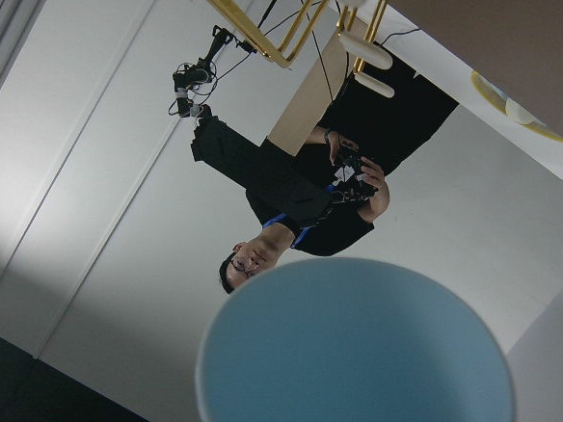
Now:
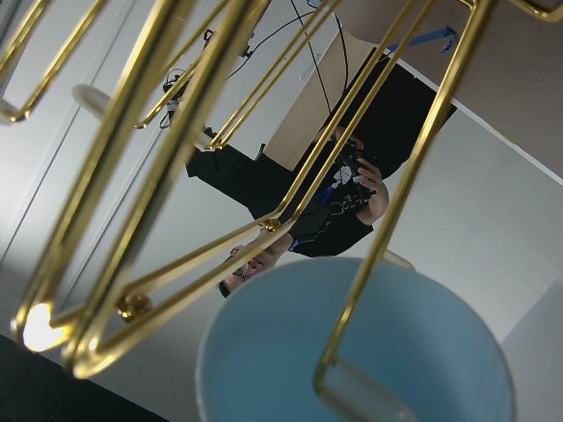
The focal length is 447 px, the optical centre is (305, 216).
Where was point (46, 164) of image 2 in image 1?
[56, 169]
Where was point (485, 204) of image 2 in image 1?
[487, 214]
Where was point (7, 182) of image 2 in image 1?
[16, 187]
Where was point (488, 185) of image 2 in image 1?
[489, 195]
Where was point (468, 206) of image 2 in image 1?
[469, 216]
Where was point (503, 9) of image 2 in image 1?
out of view
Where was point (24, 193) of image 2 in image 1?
[33, 197]
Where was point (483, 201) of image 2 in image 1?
[485, 211]
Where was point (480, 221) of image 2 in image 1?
[482, 230]
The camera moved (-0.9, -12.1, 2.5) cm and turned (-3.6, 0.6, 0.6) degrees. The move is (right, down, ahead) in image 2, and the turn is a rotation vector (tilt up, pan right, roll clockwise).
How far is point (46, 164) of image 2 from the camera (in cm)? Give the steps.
Match in image 1: (56, 169)
Lens distortion: small
With the camera's turn undone = (56, 169) rotated by (3.6, -0.6, -0.6) degrees = (47, 143)
Disparity in y = 143 - 164 = -21 px
Pixels from centre = 143 - 216 = -73 px
Depth = (focal length * move down - pixels from centre * move ahead) / disparity = (447 * (-12.1) - (-73) * 2.5) / (-21) = (-5408.7 - (-182.5)) / (-21) = -5226.2 / (-21) = 248.9 cm
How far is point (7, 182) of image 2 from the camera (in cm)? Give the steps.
Match in image 1: (16, 187)
Lens distortion: small
With the camera's turn undone = (16, 187) rotated by (3.6, -0.6, -0.6) degrees = (7, 161)
Disparity in y = 161 - 182 = -21 px
Pixels from centre = 161 - 216 = -55 px
Depth = (focal length * move down - pixels from centre * move ahead) / disparity = (447 * (-12.1) - (-55) * 2.5) / (-21) = (-5408.7 - (-137.5)) / (-21) = -5271.2 / (-21) = 251.0 cm
